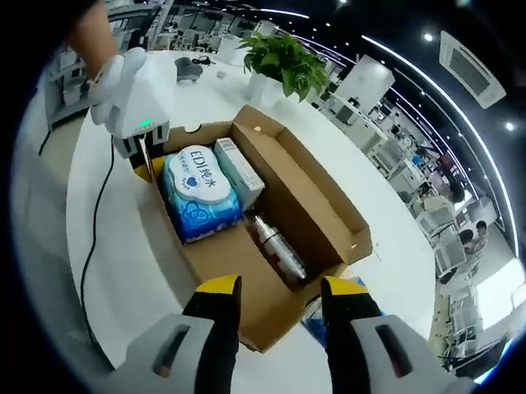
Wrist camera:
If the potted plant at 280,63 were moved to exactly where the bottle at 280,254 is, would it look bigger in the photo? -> yes
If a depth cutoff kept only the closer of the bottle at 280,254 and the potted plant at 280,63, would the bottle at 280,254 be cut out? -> no
